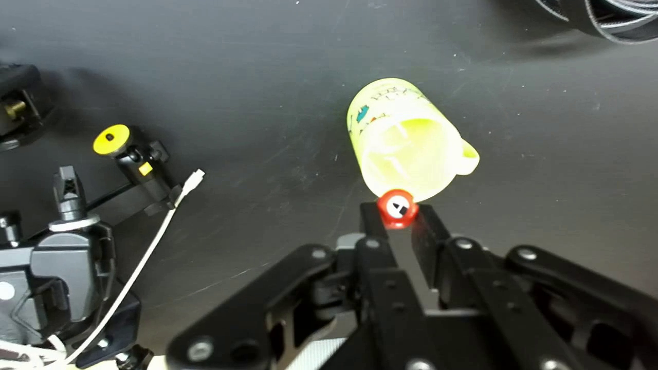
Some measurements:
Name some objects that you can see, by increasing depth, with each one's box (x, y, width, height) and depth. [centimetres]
black clamp: [0, 166, 116, 179], 30.0 cm
yellow mug: [347, 78, 133, 124], 38.9 cm

